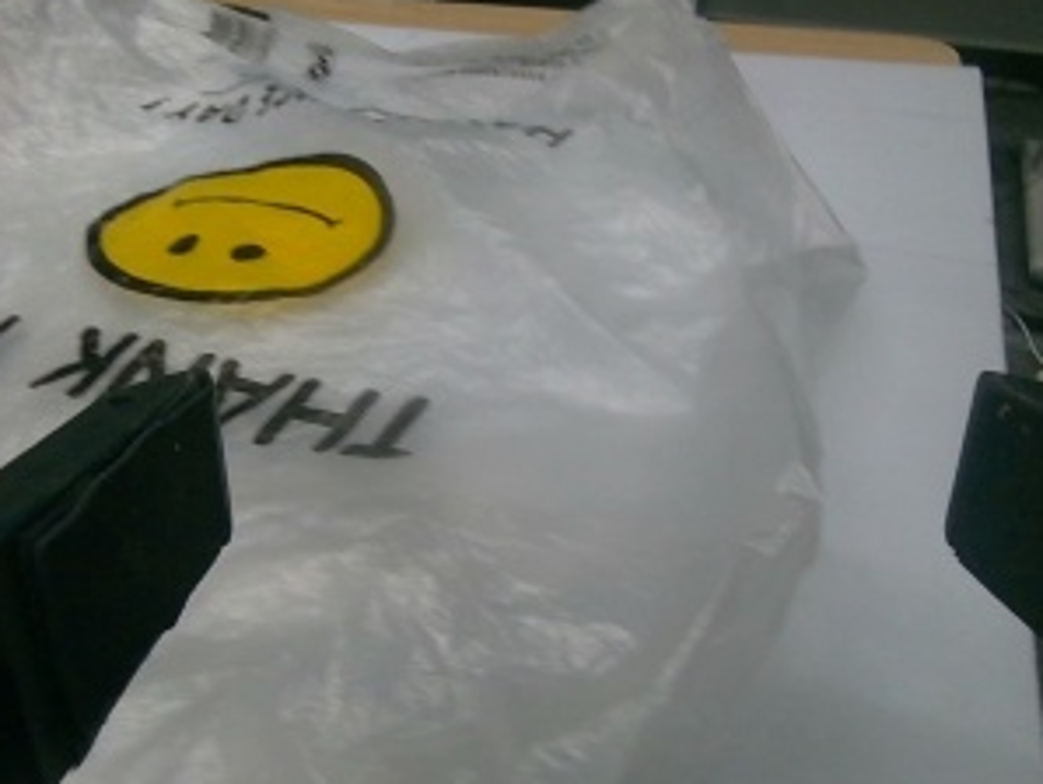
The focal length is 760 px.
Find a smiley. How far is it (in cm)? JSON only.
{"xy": [260, 232], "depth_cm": 27.2}
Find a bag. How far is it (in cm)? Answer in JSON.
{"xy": [484, 253], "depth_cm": 25.6}
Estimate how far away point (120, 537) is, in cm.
6.8
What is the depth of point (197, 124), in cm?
33.9
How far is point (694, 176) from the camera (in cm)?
27.0
